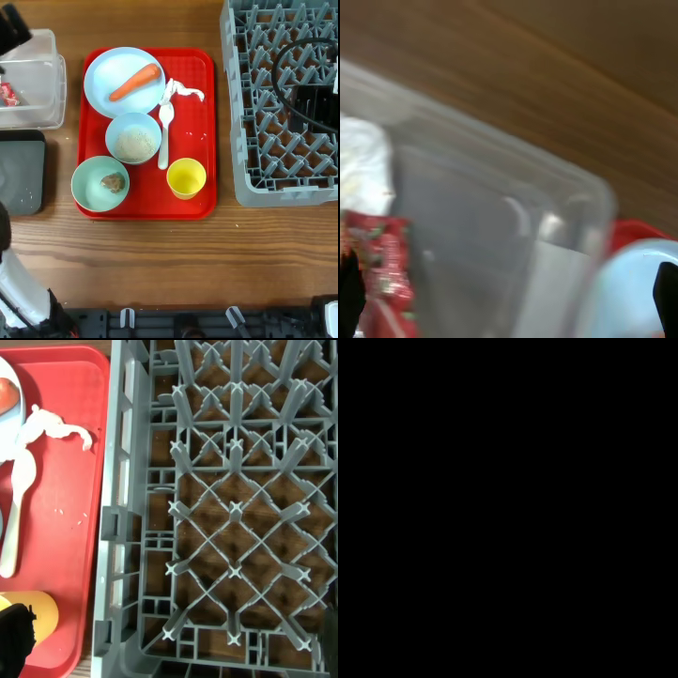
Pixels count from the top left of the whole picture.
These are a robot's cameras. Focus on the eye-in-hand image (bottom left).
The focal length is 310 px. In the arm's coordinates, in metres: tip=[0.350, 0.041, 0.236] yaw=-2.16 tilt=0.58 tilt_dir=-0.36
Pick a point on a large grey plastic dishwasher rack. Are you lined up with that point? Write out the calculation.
Large grey plastic dishwasher rack: pixel (301, 481)
Going straight down, the gripper lands at: (207, 570)
Offset right in the picture ~ 0.096 m
Offset up in the picture ~ 0.093 m
Picture right, in the arm's axes = (cos(yaw), sin(yaw)) = (cos(-2.16), sin(-2.16)) = (-0.556, -0.831)
Picture up, in the arm's axes = (-sin(yaw), cos(yaw)) = (0.831, -0.556)
Move = offset right * picture right + offset up * picture up = 0.096 * (-0.556, -0.831) + 0.093 * (0.831, -0.556) = (0.024, -0.131) m
Goal = tip + move = (0.350, 0.041) + (0.024, -0.131) = (0.374, -0.090) m
Length of the move = sqrt(0.024**2 + (-0.131)**2) = 0.133 m
Lined up (within 0.02 m)? 0.133 >= 0.02, so no
